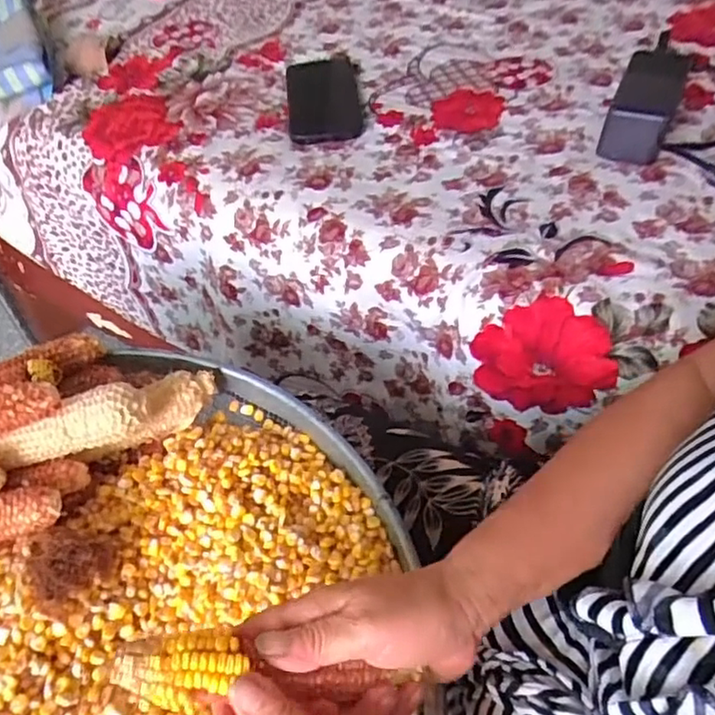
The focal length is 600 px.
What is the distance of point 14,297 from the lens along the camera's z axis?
961 mm

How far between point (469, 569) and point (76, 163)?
58.9 cm

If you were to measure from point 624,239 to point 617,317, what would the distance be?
0.09 metres

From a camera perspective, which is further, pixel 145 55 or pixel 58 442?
pixel 145 55

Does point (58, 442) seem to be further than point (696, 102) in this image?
No

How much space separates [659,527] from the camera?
0.27 metres

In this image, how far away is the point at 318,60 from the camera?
73.7cm

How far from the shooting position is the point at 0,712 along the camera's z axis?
348 millimetres

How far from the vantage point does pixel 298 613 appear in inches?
11.86

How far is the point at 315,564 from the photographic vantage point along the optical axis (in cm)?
40.3

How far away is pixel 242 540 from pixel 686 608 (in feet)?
0.90

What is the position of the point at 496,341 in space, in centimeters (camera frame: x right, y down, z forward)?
(11.1, -1.3, 50.3)

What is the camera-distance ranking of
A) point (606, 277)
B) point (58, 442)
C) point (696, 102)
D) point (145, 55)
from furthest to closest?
point (145, 55) → point (696, 102) → point (606, 277) → point (58, 442)

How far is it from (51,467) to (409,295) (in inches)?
12.55

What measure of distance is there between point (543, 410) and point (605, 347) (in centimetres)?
9.1

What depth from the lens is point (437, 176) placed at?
0.59 metres

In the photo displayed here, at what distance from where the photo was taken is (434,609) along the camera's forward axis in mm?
289

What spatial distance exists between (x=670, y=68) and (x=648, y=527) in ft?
1.79

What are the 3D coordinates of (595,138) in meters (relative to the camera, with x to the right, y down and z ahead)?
(0.228, -0.211, 0.621)

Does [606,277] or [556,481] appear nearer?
[556,481]

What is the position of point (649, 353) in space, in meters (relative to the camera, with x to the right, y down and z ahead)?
(0.210, -0.002, 0.459)

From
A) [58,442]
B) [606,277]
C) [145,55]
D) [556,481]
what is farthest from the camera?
[145,55]

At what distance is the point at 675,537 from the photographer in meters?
0.25
